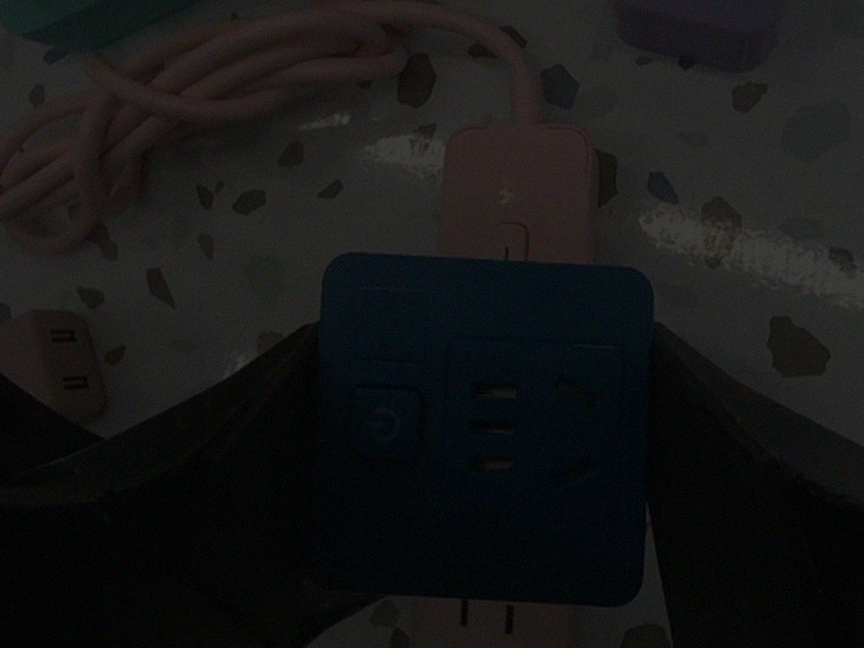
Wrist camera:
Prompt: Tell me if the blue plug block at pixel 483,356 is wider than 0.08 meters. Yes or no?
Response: no

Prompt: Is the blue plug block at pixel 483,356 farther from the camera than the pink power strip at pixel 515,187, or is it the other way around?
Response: the pink power strip

